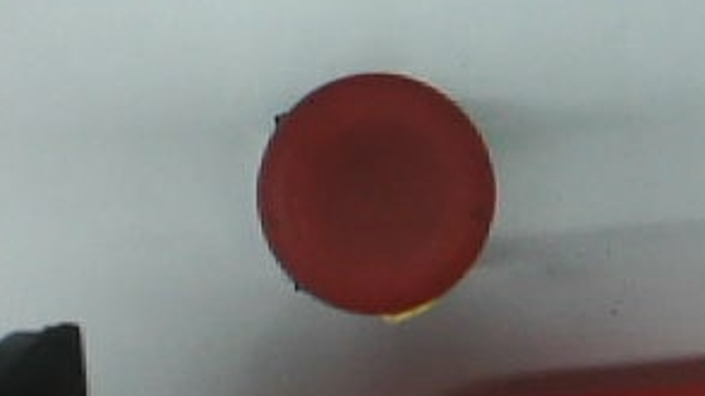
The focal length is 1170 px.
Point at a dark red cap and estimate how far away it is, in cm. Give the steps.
Position in the image: (375, 188)
Edge pixels: (377, 75), (377, 313)
Span in the image = 313 - 75 = 238 px
True span ≈ 3.9 cm
Distance = focal length * true span / span in the image = 1170 * 3.9 / 238 = 19.2 cm
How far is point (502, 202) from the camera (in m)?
0.268
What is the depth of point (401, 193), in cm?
19.2
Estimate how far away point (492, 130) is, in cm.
27.1
